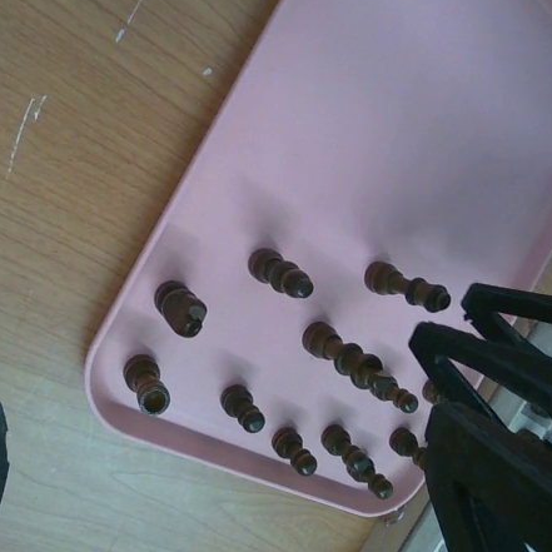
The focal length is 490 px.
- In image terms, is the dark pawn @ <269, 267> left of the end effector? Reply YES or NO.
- NO.
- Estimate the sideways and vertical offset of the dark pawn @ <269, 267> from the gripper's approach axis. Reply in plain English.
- To line the gripper up with the dark pawn @ <269, 267> in its own frame, it should move 2.4 cm to the right and 2.7 cm down.
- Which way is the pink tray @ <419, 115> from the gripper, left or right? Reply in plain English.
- To bring the tool in line with the pink tray @ <419, 115>, nudge it right.
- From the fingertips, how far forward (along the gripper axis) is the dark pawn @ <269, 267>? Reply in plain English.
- The approach-axis offset between the TCP and the dark pawn @ <269, 267> is 13.0 cm.
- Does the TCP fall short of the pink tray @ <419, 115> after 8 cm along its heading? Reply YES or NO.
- YES.
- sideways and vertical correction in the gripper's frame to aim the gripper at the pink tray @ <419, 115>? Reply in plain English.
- To center the pink tray @ <419, 115> on the tool axis, the gripper moves 10.6 cm to the right and 3.1 cm up.
